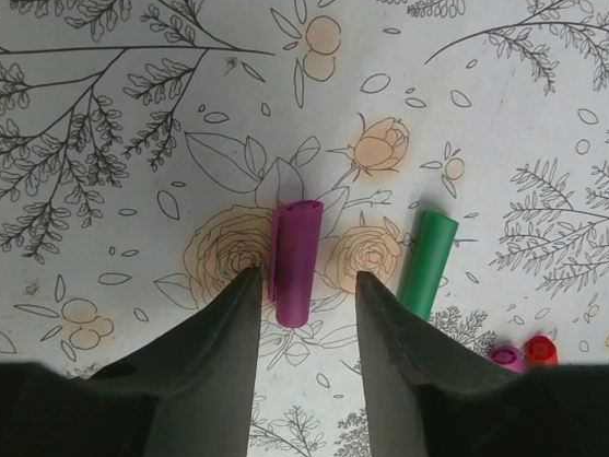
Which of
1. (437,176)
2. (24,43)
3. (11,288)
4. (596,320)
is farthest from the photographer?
(596,320)

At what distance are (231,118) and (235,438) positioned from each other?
82mm

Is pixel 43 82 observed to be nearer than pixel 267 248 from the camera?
Yes

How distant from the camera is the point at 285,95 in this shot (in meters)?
0.134

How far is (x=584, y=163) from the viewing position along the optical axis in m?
0.175

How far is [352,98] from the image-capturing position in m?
0.140

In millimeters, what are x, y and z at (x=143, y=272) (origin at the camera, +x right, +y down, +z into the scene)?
(-48, 13, 142)

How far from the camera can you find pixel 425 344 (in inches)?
3.41

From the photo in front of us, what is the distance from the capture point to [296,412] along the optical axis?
180 millimetres

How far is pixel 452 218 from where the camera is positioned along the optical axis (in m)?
0.167

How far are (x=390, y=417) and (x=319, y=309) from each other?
3.32 inches

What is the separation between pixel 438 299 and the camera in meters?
0.179

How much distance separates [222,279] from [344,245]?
42 millimetres

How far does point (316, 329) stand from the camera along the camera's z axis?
168 millimetres

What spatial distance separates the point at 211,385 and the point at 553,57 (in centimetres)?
15.1

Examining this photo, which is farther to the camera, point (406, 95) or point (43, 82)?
point (406, 95)

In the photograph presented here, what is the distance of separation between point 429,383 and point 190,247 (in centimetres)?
9.6

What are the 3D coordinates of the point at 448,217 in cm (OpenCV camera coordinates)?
(5.2, -0.4, 16.6)

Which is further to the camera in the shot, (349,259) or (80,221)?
(349,259)

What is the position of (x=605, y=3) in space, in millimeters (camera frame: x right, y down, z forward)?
(101, -75, 152)

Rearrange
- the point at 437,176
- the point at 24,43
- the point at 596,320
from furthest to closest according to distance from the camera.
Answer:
the point at 596,320
the point at 437,176
the point at 24,43

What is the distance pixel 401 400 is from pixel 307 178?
8.6 centimetres

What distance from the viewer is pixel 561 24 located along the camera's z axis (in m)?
0.150
